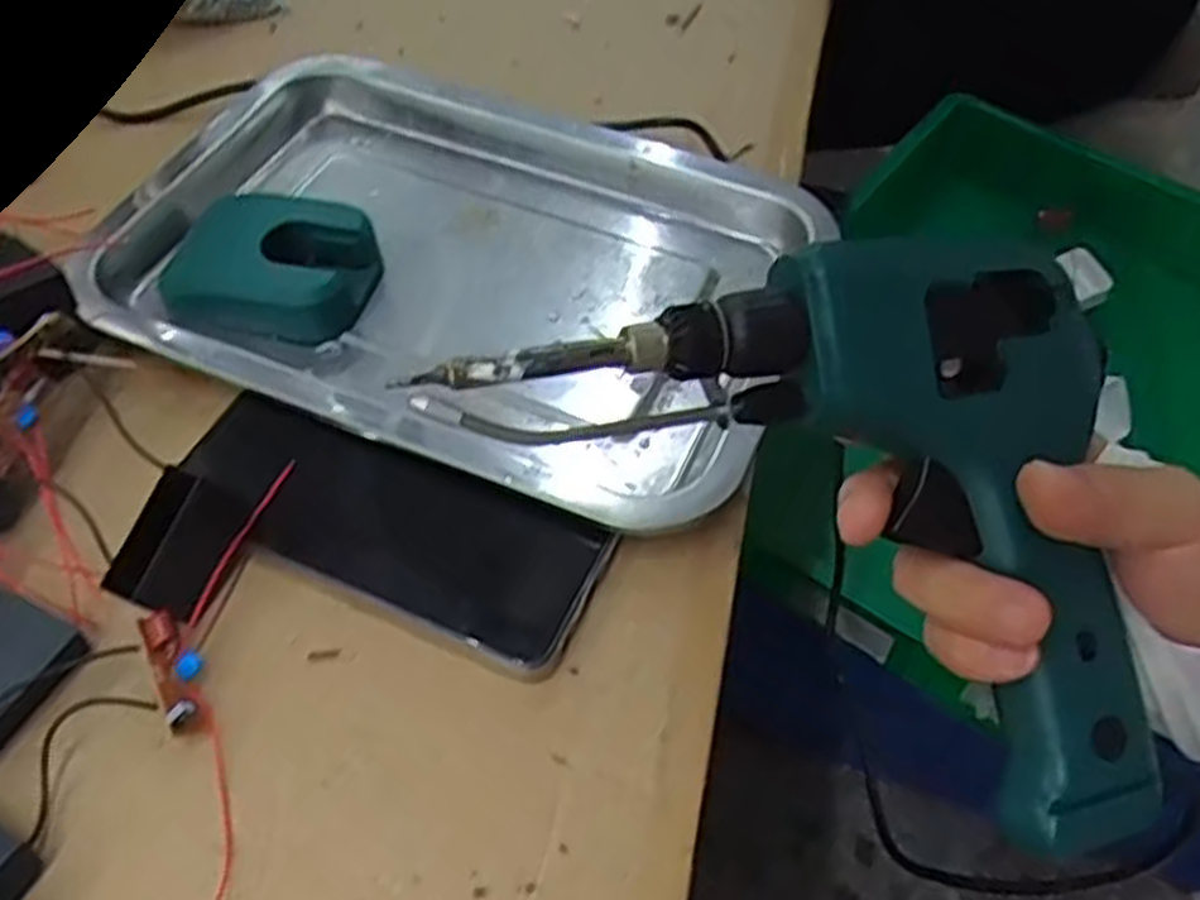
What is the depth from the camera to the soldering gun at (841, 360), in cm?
27.3
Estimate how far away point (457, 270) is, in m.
0.431
